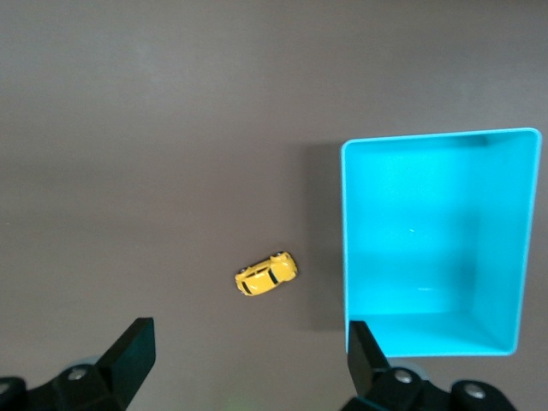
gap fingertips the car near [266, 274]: 15 in
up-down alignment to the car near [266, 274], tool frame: down: 4 in
